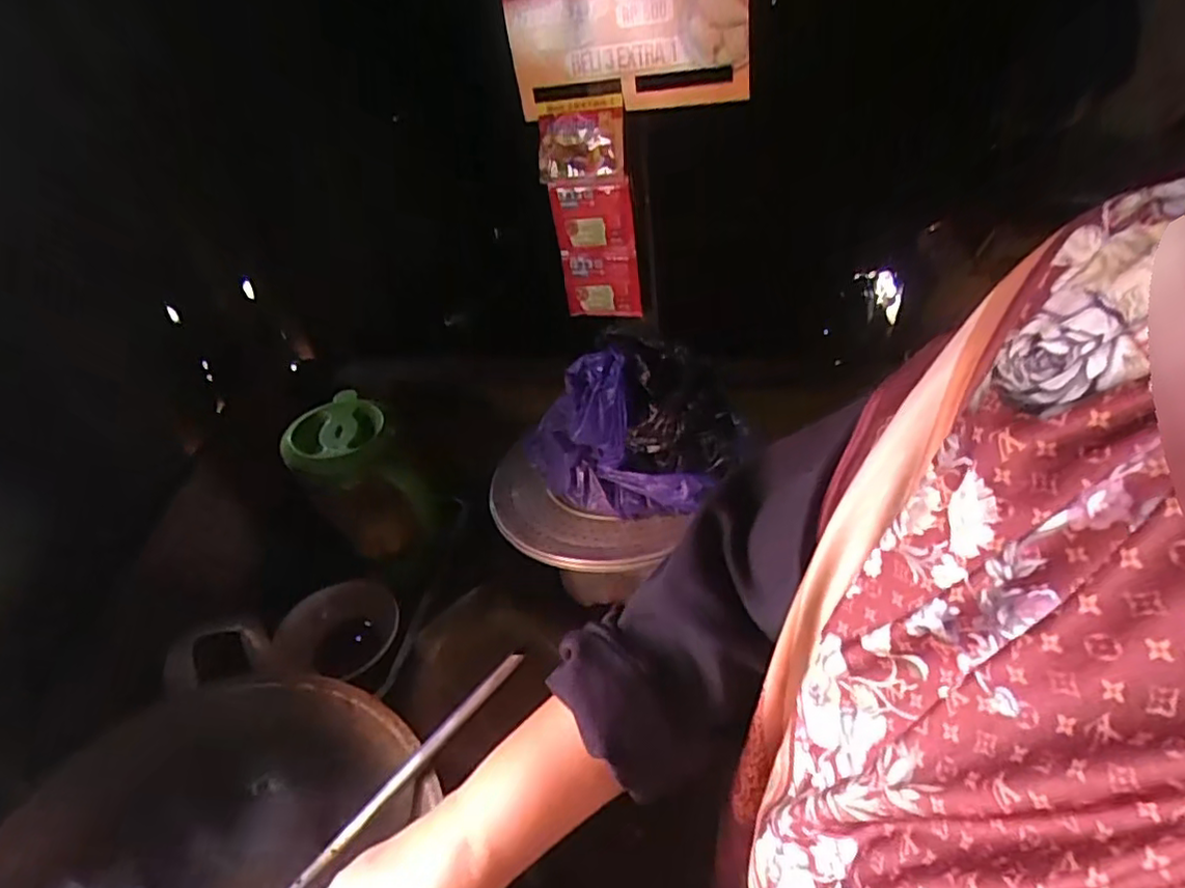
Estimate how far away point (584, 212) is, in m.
0.728
